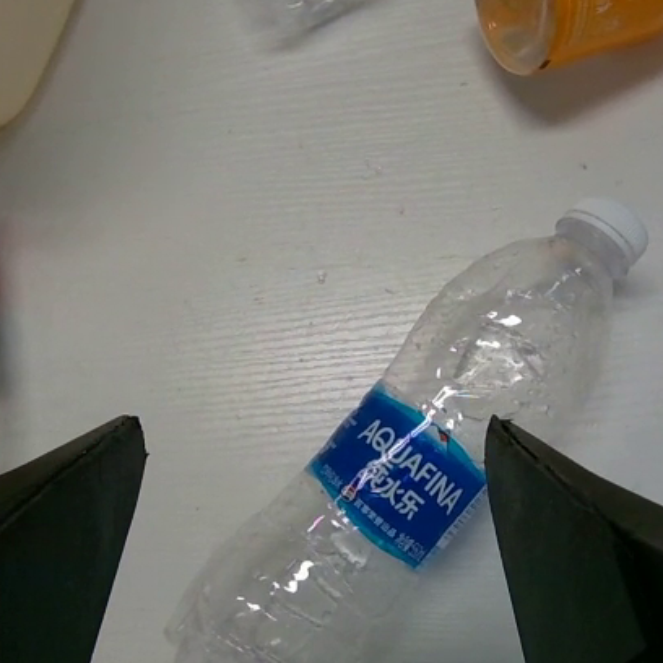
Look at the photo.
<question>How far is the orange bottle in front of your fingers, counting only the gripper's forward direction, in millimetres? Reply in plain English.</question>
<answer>168mm.</answer>
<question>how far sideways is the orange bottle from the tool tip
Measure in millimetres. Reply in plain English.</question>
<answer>About 82mm to the right.</answer>
